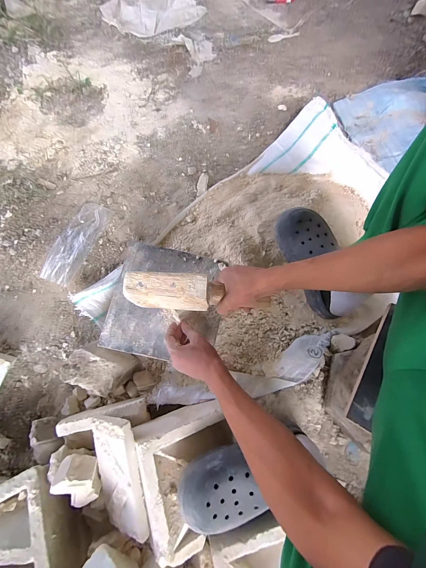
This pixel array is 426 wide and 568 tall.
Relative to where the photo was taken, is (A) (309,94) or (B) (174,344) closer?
(B) (174,344)

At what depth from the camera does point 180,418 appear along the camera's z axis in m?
0.501

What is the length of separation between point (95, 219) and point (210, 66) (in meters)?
0.626

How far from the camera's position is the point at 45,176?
29.40 inches

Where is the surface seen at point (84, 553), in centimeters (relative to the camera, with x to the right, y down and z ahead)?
(-22.6, 47.6, 46.1)

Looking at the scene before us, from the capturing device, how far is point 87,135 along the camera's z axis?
78.5 centimetres

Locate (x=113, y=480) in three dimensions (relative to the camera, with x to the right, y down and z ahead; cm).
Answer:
(-17.9, 35.2, 46.9)

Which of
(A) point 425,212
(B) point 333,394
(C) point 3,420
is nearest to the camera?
(A) point 425,212

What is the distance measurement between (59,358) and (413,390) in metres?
0.698

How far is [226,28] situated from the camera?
2.876ft

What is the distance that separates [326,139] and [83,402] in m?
0.916

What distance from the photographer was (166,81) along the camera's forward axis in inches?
32.37

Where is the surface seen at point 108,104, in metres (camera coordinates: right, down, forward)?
(-0.327, -0.558, 0.815)

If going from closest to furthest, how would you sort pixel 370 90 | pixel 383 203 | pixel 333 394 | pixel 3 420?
pixel 383 203 < pixel 333 394 < pixel 3 420 < pixel 370 90

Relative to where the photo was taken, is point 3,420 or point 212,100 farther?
point 212,100

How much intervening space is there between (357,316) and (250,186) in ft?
1.435

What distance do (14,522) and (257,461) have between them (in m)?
0.459

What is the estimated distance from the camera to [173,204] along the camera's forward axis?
0.743 metres

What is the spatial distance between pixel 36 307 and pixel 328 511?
71.5 centimetres

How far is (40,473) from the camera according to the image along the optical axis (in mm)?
474

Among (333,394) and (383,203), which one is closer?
(383,203)

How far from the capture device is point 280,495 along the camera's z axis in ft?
0.899

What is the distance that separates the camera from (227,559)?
420 millimetres
